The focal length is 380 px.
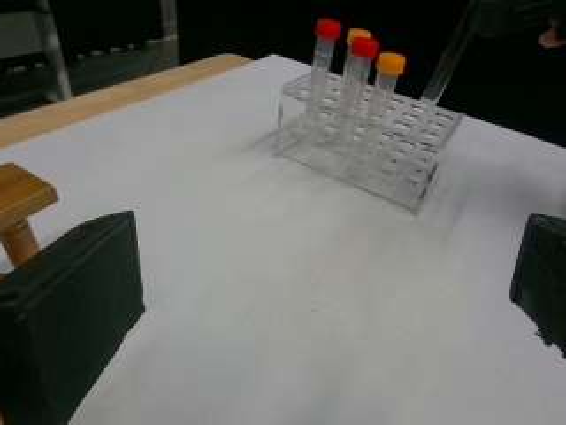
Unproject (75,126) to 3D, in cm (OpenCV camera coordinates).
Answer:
(-21.4, -8.8, 39.6)

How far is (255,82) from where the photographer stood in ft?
1.809

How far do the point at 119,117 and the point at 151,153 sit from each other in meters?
0.086

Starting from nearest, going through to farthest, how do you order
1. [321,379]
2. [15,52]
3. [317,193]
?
1. [321,379]
2. [317,193]
3. [15,52]

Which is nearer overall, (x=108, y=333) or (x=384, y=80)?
(x=108, y=333)

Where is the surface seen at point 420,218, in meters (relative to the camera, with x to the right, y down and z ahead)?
(0.122, 0.006, 0.340)

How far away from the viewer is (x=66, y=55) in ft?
6.686

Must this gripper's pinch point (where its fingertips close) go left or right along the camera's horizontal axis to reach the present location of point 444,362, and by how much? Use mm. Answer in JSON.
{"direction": "right", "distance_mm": 85}

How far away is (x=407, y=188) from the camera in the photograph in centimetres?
34.6

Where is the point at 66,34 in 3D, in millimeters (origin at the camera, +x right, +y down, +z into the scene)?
(-1121, -920, 1983)

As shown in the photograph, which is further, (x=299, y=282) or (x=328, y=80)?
(x=328, y=80)

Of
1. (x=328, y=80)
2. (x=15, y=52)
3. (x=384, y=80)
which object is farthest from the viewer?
(x=15, y=52)

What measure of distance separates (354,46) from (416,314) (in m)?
0.210

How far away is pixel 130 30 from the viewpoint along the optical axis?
2.258 m

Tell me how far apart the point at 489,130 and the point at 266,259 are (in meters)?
0.405

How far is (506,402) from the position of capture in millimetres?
212

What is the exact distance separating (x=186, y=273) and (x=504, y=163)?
385 millimetres

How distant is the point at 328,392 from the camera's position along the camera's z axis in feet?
0.676

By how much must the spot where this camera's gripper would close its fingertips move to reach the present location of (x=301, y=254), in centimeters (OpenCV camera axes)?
(0.2, 2.5, 17.5)

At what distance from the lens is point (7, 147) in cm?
35.4

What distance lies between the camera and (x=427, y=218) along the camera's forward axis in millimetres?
341

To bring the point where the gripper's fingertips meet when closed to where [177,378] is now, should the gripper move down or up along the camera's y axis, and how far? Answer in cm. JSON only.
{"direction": "down", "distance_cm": 8.1}

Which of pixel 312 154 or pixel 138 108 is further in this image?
pixel 138 108

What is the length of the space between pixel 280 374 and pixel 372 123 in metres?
0.215

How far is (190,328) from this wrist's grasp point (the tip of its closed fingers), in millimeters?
148

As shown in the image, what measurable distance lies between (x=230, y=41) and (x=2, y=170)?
52.52 inches

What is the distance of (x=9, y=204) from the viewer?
17.0cm
